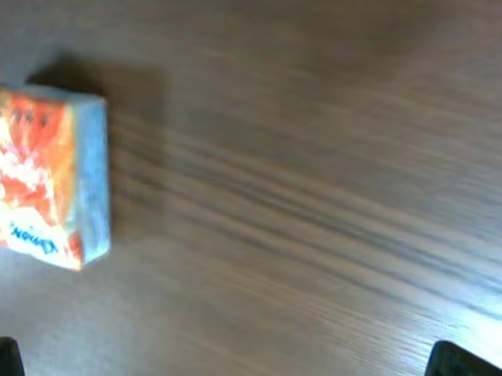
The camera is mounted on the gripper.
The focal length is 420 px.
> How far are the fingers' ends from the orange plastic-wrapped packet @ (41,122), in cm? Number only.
11.6
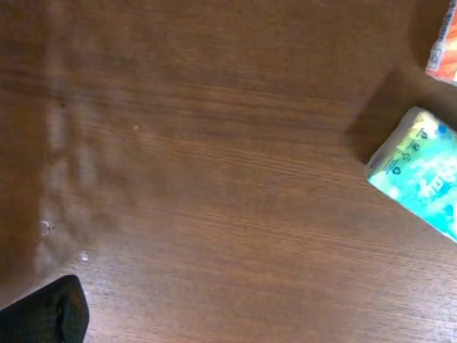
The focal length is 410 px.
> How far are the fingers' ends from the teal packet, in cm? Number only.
16.5
